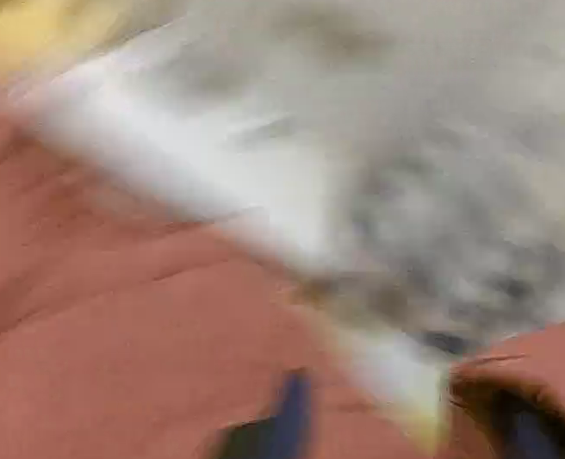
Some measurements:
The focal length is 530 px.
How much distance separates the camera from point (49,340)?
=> About 23 cm
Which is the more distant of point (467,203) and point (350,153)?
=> Point (350,153)
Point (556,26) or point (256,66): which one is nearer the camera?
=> Point (556,26)
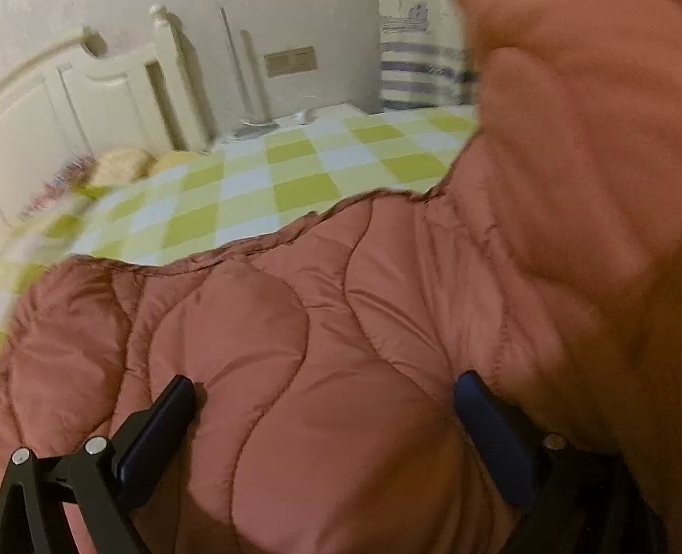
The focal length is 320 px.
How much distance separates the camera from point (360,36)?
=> About 91 cm
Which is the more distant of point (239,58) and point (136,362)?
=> Point (239,58)
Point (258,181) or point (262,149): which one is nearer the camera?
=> Point (258,181)
